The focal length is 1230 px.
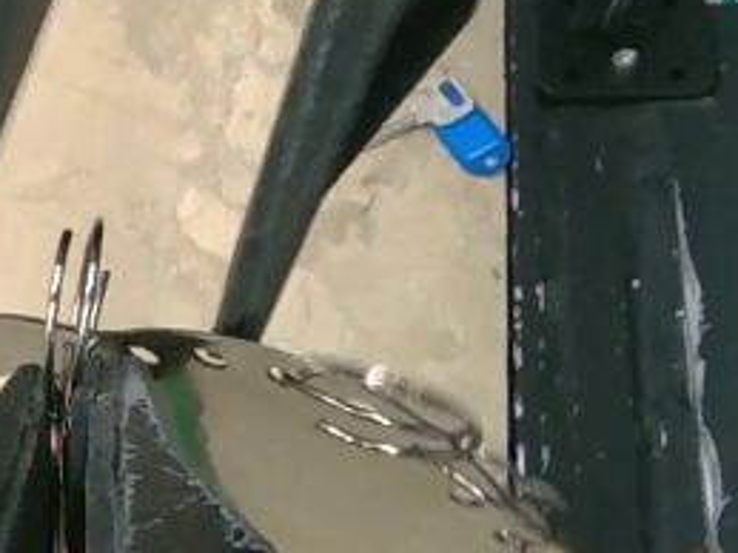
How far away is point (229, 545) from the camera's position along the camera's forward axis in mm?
92

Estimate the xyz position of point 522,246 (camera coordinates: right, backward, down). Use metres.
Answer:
(0.057, -0.492, -0.012)

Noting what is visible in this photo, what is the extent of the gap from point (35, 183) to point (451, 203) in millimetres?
177

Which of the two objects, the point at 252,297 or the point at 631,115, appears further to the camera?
the point at 631,115

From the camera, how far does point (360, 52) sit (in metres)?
0.131

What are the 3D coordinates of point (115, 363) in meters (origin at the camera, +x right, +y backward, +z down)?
(-0.029, -0.140, 0.010)

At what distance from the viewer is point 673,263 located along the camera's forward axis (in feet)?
1.582

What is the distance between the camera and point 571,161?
509 millimetres

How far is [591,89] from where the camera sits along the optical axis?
520 millimetres

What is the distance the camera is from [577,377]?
46.2 cm

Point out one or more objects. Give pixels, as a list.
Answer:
- small silver split ring [78, 280]
- keyring [383, 400]

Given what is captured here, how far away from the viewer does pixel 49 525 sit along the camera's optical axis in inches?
4.35

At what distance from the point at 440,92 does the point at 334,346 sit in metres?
0.126

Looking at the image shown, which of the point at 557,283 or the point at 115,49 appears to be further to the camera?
the point at 115,49

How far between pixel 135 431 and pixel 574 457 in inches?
13.56

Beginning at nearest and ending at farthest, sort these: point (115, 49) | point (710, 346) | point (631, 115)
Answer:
point (710, 346) < point (631, 115) < point (115, 49)

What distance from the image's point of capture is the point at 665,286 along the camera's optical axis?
0.478 metres

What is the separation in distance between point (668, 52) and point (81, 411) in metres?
0.441
